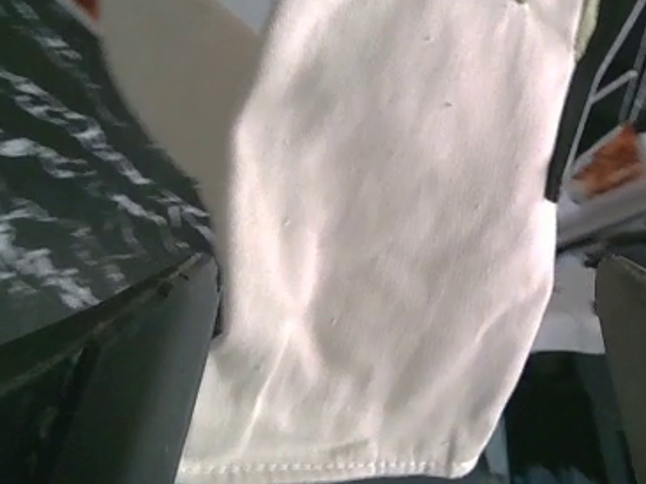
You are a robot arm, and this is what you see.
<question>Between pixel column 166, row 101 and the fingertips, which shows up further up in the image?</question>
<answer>Pixel column 166, row 101 is further up in the image.</answer>
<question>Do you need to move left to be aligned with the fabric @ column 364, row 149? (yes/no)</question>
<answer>Yes</answer>
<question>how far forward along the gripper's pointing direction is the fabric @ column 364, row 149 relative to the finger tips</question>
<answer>0.054 m or so.</answer>
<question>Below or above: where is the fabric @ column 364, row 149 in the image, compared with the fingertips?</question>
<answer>The fabric @ column 364, row 149 appears above the fingertips in the image.</answer>
